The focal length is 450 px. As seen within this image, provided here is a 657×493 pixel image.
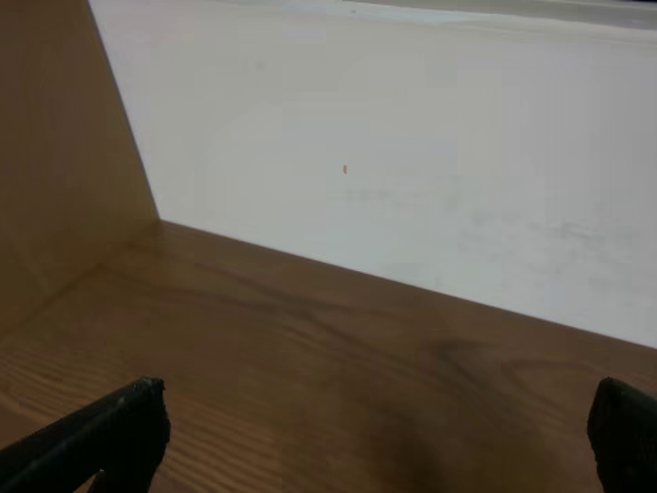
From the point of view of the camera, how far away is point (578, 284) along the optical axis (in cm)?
52.3

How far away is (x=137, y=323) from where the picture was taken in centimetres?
60.7

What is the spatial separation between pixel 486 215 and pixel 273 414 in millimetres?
336

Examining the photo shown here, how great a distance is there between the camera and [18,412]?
1.673 ft

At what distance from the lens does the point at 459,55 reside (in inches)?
17.05

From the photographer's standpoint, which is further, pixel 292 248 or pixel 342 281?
pixel 292 248

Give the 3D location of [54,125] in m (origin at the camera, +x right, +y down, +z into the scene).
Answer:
(-0.339, -0.151, 0.585)

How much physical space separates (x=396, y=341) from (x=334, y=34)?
0.366m

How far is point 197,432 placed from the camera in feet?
1.572

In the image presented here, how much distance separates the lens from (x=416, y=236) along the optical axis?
23.12 inches

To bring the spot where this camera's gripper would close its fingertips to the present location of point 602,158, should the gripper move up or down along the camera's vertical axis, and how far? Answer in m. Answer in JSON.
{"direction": "up", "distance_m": 0.125}

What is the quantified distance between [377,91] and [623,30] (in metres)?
0.242

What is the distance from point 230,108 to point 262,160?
0.254 ft

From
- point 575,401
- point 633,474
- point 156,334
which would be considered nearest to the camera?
point 633,474

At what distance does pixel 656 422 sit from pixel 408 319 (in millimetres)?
524

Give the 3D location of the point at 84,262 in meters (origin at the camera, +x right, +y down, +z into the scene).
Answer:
(-0.353, 0.023, 0.682)

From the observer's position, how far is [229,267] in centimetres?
68.9

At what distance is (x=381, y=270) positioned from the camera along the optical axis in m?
0.650

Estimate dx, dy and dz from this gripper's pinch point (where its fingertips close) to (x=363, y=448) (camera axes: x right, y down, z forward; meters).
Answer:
(0.028, 0.173, 0.358)

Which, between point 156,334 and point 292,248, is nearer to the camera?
point 156,334

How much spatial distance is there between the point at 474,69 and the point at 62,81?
0.494 m

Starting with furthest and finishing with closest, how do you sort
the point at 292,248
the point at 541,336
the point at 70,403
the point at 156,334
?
1. the point at 292,248
2. the point at 156,334
3. the point at 541,336
4. the point at 70,403

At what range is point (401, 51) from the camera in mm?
456

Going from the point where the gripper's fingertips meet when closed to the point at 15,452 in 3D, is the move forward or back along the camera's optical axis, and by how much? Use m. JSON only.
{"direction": "back", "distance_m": 0.027}

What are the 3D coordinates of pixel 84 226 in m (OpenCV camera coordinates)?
(-0.344, -0.028, 0.666)

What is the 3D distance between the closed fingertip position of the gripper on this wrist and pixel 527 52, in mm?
420

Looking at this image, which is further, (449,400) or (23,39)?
(23,39)
